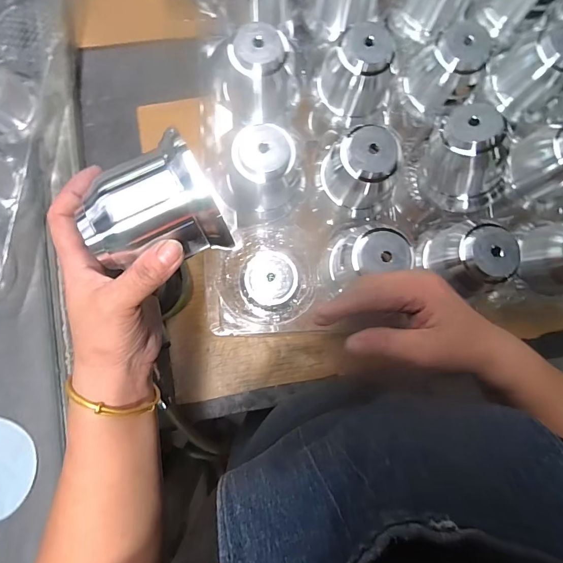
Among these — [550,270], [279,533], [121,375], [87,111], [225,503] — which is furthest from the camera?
[87,111]

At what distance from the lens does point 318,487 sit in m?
0.20

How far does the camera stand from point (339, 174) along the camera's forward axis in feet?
1.17

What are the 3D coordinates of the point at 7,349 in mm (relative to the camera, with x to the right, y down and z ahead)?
(-349, 86, 477)

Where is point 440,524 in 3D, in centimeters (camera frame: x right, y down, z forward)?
(5.9, 8.9, 13.8)

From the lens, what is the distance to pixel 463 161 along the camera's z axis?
0.35 m

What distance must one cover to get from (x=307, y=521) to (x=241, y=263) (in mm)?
268

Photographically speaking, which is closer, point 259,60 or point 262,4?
point 259,60

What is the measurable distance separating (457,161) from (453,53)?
11.2cm

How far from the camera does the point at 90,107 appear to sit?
50.2 centimetres

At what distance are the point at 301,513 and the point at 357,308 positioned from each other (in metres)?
0.13

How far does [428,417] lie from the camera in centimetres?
22.1

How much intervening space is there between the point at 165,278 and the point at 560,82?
458mm

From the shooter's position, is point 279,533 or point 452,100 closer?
point 279,533

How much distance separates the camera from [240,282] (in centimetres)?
40.5

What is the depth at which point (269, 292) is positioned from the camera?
1.336 feet

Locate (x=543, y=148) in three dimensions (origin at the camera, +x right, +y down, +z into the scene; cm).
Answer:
(27.3, -13.9, 36.5)

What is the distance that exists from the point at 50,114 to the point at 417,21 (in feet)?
1.59

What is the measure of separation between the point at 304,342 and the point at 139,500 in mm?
253

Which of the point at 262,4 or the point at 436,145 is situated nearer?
the point at 436,145

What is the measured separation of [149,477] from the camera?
288 millimetres

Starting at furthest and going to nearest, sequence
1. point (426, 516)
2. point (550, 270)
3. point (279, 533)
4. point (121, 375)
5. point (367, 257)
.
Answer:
point (550, 270) > point (367, 257) > point (121, 375) > point (279, 533) > point (426, 516)

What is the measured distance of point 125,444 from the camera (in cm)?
26.5
